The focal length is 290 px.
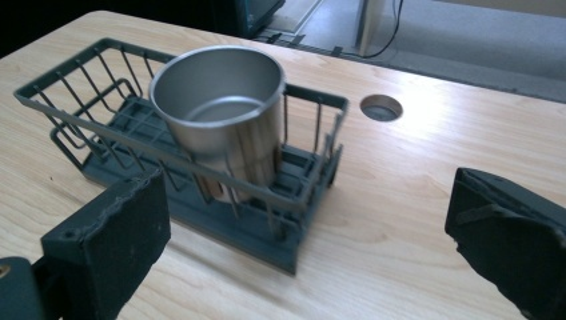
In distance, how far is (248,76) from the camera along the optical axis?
0.207 metres

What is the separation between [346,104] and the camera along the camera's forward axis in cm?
19.4

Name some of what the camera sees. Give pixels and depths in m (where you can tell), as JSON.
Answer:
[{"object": "shiny metal cup", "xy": [220, 134], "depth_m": 0.149}, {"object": "dark wire rack", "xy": [66, 114]}]

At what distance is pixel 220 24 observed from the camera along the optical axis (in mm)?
1464

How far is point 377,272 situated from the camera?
0.223m

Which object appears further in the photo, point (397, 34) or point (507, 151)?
point (397, 34)

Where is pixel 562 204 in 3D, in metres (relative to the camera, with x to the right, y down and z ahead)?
(0.247, 0.040, 0.255)

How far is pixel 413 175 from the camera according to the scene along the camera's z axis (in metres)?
0.280

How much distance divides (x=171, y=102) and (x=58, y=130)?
0.437ft

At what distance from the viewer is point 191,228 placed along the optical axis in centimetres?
25.1

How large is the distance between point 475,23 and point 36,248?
7.807ft

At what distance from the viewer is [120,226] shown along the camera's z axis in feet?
0.210

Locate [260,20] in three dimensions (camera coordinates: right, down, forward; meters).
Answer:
(-0.128, -0.827, 1.717)

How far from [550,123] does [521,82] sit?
1.517m

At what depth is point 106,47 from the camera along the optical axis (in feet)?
0.861

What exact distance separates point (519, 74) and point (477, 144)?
1.657 m

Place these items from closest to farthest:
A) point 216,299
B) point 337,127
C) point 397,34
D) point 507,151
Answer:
point 337,127
point 216,299
point 507,151
point 397,34

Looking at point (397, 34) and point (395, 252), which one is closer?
point (395, 252)
